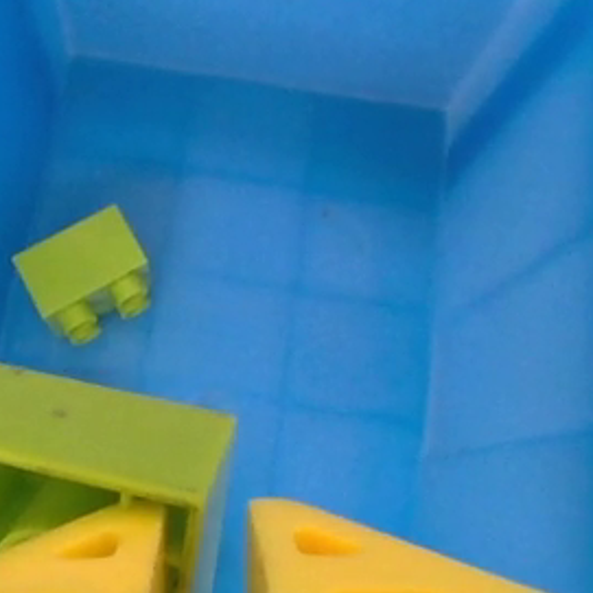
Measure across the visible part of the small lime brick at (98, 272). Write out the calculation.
Actual size ≈ 3.2 cm
Edge pixels: (35, 305), (142, 250)
Size in pixels = √((142 − 35)² + (305 − 250)²) = 120 px
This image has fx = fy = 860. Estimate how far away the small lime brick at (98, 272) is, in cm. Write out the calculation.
Depth = focal length × actual size / size in pixels = 860 × 3.2 / 120 = 22.9 cm
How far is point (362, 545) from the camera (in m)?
0.078
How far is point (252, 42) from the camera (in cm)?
25.6
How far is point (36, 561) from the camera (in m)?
0.075
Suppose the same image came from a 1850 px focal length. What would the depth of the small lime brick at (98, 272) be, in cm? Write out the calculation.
Depth = focal length × actual size / size in pixels = 1850 × 3.2 / 120 = 49.3 cm
